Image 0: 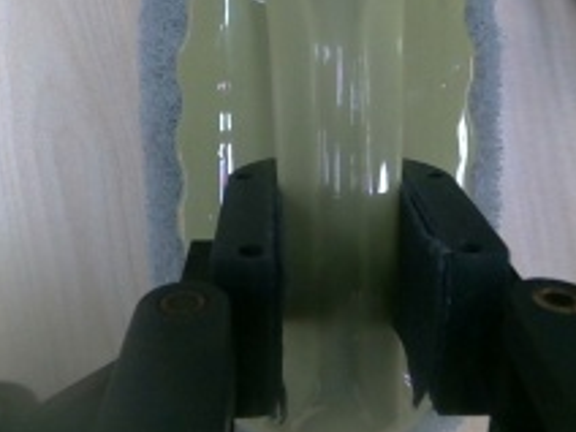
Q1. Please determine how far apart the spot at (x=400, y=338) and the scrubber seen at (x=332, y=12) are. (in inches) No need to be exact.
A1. 2 inches.

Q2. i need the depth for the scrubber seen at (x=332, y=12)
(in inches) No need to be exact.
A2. 3 inches.

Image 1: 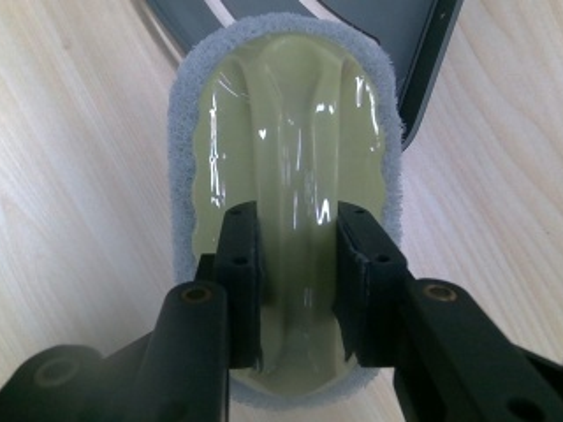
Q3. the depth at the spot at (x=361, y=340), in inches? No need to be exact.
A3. 3 inches.

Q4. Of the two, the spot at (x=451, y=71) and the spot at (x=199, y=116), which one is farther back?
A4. The spot at (x=451, y=71).

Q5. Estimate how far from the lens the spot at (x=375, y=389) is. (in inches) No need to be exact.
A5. 10 inches.

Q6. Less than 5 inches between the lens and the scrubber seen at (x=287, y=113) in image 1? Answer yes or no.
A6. Yes.

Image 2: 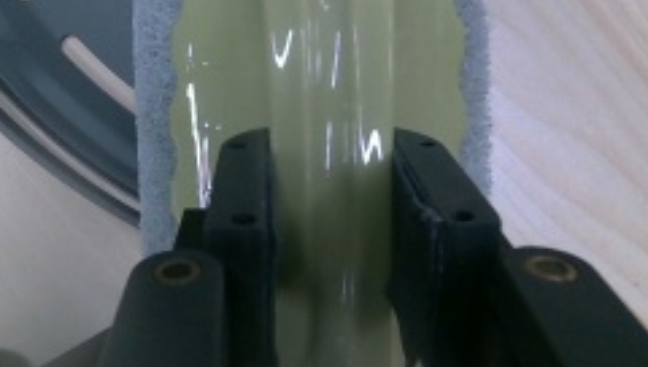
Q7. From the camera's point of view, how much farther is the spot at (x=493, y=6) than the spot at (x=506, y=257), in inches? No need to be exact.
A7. 6 inches.

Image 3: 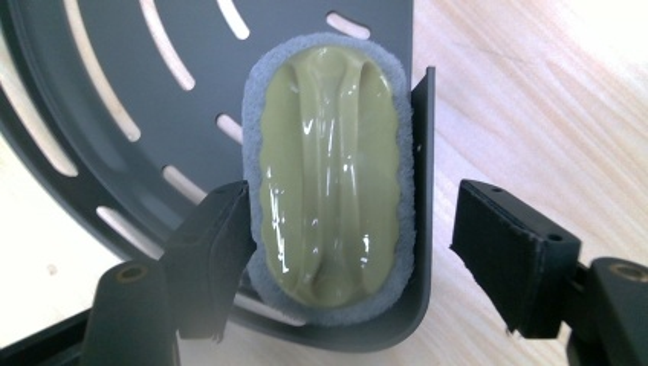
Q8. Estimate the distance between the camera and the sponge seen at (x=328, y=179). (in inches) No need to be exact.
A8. 5 inches.

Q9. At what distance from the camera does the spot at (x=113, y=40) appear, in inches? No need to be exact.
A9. 7 inches.

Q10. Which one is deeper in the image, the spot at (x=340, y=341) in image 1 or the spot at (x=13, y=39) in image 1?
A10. The spot at (x=13, y=39) in image 1.

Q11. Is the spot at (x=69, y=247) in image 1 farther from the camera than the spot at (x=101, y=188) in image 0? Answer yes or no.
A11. Yes.

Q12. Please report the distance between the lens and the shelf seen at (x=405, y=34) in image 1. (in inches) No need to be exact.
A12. 9 inches.

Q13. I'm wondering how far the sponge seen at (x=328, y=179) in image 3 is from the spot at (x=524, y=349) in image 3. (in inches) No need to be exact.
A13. 6 inches.

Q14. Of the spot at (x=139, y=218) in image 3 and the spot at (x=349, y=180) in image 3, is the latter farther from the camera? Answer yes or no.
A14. No.

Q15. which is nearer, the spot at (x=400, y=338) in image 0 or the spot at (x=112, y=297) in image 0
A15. The spot at (x=400, y=338) in image 0.

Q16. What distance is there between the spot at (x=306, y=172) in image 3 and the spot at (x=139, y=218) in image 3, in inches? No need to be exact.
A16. 4 inches.

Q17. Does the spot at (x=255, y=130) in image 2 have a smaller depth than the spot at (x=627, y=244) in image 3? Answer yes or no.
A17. Yes.

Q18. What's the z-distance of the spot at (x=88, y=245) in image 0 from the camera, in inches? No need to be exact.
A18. 7 inches.

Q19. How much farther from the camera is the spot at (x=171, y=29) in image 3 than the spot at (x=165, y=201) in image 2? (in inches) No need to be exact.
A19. 2 inches.

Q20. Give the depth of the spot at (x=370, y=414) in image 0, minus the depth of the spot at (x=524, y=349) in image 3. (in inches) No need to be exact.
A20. -3 inches.

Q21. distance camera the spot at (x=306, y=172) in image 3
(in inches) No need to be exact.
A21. 5 inches.

